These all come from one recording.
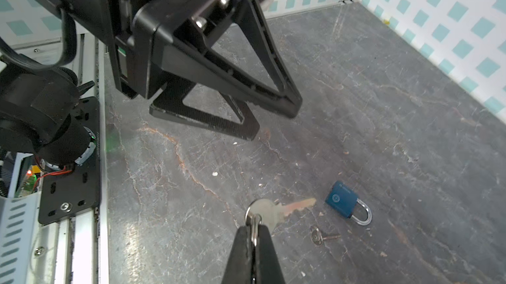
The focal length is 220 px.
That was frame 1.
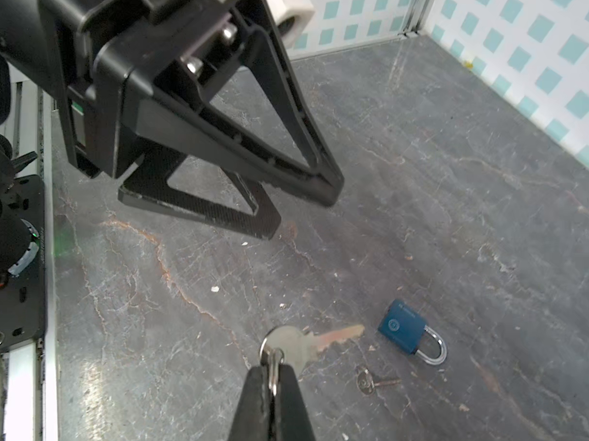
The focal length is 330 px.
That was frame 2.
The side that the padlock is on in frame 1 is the right.
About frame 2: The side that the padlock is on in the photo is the right.
